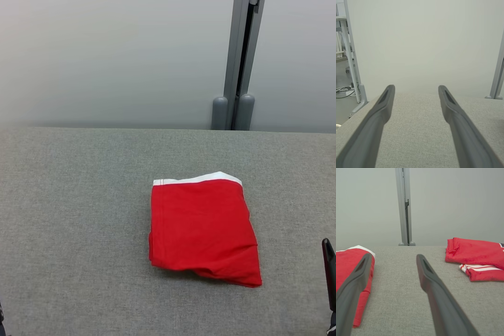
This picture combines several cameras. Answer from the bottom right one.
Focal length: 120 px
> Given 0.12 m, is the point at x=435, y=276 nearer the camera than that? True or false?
true
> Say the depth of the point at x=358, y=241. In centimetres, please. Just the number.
74.4
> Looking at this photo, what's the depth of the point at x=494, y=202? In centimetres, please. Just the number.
63.3
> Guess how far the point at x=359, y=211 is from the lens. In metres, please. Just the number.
0.639
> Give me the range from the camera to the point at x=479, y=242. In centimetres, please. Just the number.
38.6
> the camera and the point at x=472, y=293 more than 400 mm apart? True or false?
false
